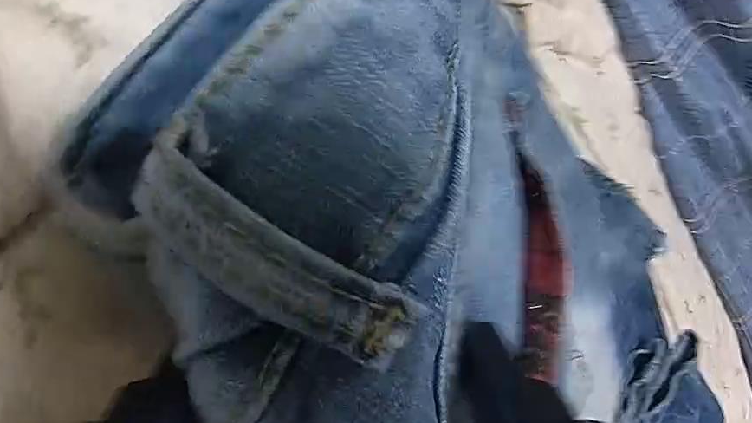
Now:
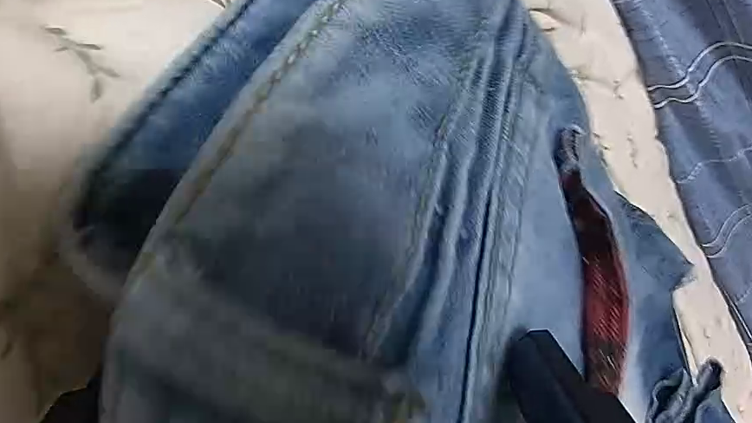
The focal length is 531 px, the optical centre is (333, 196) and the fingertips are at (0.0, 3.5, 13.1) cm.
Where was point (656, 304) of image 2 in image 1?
[627, 272]
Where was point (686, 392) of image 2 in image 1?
[662, 361]
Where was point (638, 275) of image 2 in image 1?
[609, 242]
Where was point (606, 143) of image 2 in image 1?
[583, 116]
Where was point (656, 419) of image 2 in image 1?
[631, 387]
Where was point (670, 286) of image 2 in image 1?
[643, 256]
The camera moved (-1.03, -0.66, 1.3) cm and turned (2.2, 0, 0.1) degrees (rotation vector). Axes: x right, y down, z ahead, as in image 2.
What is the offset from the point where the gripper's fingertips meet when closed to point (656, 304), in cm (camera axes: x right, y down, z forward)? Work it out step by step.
Same point in image 1: (627, 272)
Lens distortion: too large to triangulate
Depth ≈ 24.4 cm
Right of the camera ≈ 17.4 cm
Down from the camera ≈ 5.9 cm
From the fingertips = (right, down, depth) − fingertips = (17.4, 5.9, 24.4) − (0.0, 3.5, 13.1) = (17.4, 2.4, 11.3) cm
Between the fingers? no
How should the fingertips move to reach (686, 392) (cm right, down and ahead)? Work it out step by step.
Same point in image 1: (662, 361)
Lens distortion: too large to triangulate
Depth ≈ 25.1 cm
Right of the camera ≈ 21.1 cm
Down from the camera ≈ 11.8 cm
From the fingertips = (right, down, depth) − fingertips = (21.1, 11.8, 25.1) − (0.0, 3.5, 13.1) = (21.1, 8.3, 12.0) cm
Between the fingers? no
